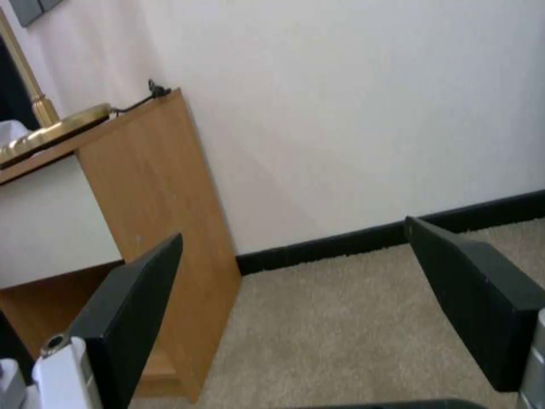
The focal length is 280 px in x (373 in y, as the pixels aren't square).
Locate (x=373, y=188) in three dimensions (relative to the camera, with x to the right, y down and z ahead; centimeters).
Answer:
(24.6, -2.3, 67.8)

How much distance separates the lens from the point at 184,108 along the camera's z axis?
0.68m

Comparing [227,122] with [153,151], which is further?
[227,122]

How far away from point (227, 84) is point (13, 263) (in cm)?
51.1

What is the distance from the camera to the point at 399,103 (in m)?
0.60

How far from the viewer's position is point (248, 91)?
0.66 meters

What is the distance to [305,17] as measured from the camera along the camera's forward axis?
581 millimetres

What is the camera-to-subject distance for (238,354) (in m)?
0.62

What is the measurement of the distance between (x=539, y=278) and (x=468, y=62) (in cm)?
33.2

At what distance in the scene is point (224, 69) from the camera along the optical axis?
657 mm

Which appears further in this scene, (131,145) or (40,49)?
(40,49)

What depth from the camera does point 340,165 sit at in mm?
675

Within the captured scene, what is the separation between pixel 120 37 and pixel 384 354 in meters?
0.80

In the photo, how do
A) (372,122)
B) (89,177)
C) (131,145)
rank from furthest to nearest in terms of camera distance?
(372,122)
(131,145)
(89,177)

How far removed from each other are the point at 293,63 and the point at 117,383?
609 mm

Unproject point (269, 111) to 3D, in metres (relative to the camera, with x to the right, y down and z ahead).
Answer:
(-0.005, -0.161, 0.668)

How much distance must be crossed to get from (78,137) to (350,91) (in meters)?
0.51

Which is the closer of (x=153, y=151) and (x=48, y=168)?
(x=48, y=168)

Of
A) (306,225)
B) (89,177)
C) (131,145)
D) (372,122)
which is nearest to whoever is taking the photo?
(89,177)

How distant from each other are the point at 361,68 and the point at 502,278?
0.57 metres

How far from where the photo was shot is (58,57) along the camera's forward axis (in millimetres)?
750

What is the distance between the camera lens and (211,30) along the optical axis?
633 mm

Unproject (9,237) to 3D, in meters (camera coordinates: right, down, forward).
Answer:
(-0.482, 0.050, 0.510)
